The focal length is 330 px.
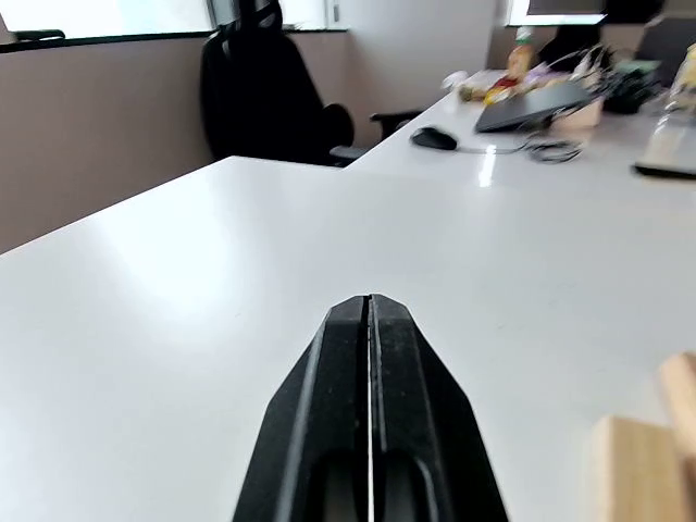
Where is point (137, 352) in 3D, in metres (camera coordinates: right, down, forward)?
(-0.173, 0.055, 0.257)

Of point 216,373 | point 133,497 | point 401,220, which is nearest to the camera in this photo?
point 133,497

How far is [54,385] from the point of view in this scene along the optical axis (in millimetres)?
234

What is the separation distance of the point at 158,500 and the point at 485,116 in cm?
95.5

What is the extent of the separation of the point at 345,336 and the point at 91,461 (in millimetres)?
213

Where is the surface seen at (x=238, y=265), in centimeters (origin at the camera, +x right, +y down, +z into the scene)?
(-12.9, -1.7, 34.9)

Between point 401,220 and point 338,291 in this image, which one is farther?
point 401,220

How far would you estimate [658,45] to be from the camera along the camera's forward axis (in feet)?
3.699

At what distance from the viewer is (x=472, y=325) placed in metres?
0.272

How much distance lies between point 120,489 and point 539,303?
32.4 centimetres

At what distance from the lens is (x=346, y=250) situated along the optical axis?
369 millimetres

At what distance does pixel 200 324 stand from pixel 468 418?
0.883ft

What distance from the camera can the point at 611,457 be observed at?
0.548 ft

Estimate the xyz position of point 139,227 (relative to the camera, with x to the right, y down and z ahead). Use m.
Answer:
(-0.283, -0.070, 0.424)

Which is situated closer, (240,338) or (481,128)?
(240,338)

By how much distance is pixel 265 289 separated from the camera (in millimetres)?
317

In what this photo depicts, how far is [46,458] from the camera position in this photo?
0.629 feet

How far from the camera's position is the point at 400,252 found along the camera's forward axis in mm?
363

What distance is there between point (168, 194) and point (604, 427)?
1.921 ft

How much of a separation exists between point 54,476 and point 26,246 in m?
0.345

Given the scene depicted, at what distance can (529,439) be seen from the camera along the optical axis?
0.640 ft

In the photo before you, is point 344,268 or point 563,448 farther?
point 344,268

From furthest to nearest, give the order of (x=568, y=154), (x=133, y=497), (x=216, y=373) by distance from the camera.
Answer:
(x=568, y=154), (x=216, y=373), (x=133, y=497)
